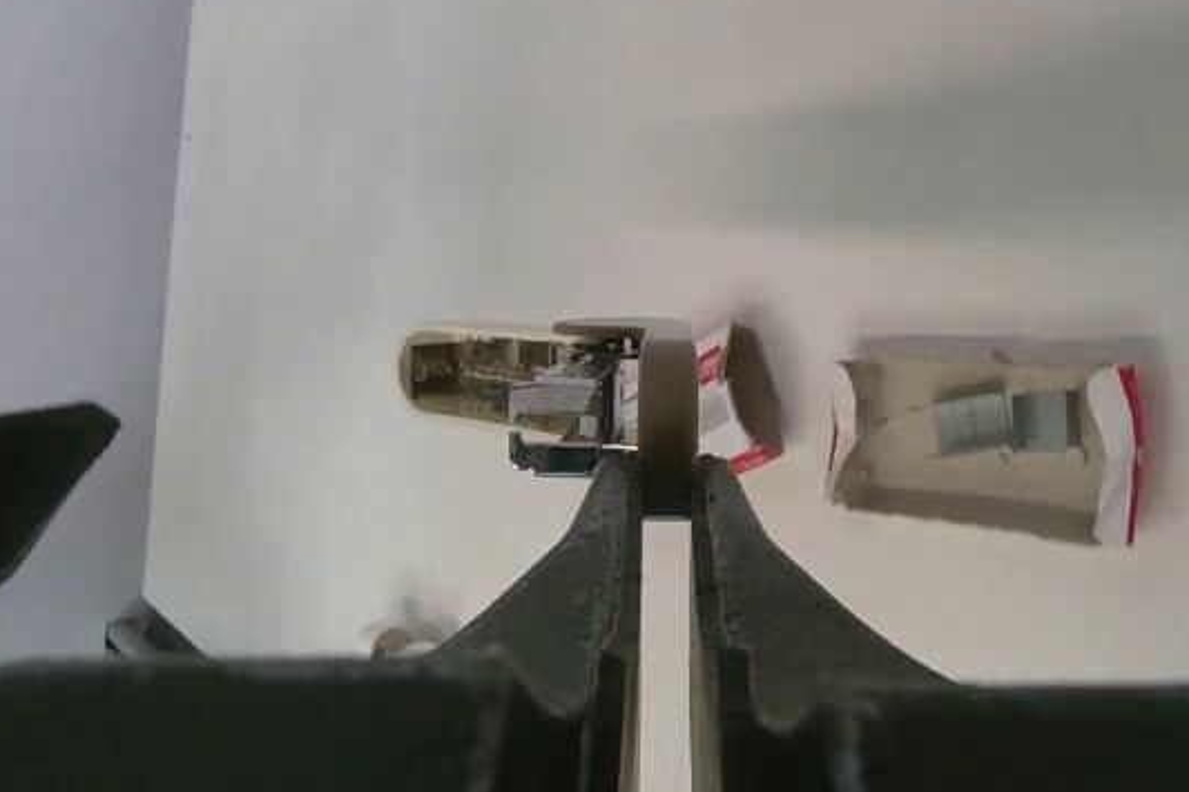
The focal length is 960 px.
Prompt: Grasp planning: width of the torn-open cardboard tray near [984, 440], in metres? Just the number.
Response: 0.04

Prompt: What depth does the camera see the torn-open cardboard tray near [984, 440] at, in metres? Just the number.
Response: 0.22

